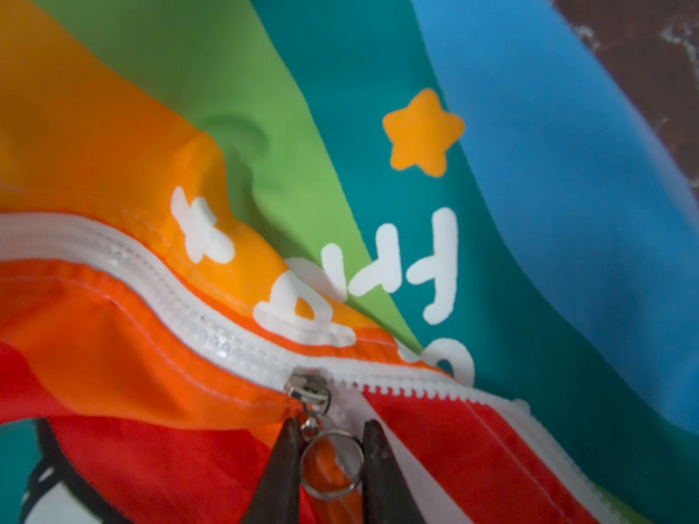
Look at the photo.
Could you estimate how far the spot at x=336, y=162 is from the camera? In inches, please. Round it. Depth: 4 inches.
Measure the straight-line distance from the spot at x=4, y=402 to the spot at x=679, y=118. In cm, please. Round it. It comes to 25 centimetres.
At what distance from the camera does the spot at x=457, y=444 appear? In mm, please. That's 96 millimetres.
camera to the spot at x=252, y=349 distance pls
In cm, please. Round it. Around 8 centimetres.
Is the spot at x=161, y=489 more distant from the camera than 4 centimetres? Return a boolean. true
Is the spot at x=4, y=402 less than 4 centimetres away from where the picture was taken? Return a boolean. false
